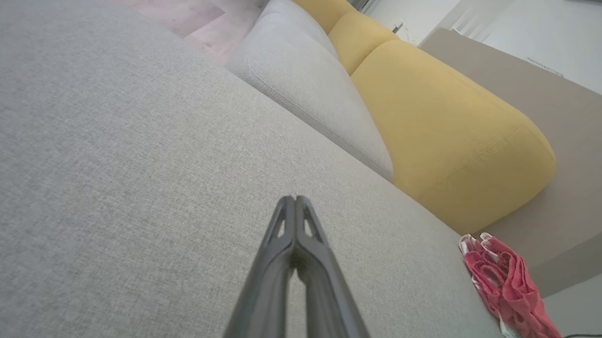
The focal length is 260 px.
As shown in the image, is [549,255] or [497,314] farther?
[549,255]

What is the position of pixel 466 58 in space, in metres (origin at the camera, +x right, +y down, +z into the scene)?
(0.851, -0.573, 1.351)

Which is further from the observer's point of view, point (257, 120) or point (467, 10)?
point (467, 10)

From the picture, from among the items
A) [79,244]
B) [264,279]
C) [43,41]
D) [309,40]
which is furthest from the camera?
[309,40]

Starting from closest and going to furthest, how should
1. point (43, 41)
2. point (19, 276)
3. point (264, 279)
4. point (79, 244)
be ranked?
point (264, 279), point (19, 276), point (79, 244), point (43, 41)

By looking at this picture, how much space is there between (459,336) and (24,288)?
1.303 ft

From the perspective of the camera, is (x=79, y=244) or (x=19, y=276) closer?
(x=19, y=276)

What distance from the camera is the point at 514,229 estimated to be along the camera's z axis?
78.5 centimetres

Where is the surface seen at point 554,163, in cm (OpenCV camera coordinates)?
(71.2, -1.6, 71.5)

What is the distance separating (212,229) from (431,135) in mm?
807

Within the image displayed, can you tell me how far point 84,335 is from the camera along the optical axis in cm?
11.2

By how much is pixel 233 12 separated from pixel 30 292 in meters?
2.624

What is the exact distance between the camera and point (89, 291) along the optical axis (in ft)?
0.402

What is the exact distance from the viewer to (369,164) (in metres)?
0.737

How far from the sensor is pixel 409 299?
27.7 centimetres

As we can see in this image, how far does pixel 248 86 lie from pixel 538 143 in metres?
0.746

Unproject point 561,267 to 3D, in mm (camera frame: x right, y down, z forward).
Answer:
(753, 285, 712)

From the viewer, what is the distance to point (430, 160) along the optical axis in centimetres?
77.5

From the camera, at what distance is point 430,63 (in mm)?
1078

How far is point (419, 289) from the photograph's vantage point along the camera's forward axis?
0.993 feet

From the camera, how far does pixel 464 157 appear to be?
2.295ft

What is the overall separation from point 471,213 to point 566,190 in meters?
0.269

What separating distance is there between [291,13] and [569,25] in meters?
1.485
